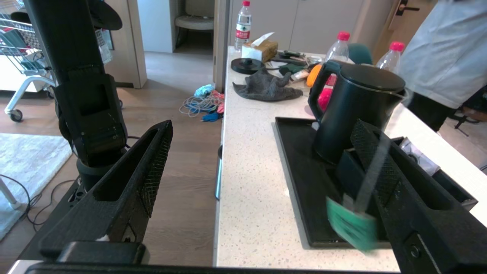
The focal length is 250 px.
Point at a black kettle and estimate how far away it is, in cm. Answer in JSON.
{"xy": [355, 110], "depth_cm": 46.1}
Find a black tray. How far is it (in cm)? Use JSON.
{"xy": [301, 179], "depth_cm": 48.9}
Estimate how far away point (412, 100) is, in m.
1.079
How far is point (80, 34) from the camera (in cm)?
33.8
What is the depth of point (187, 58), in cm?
356.6
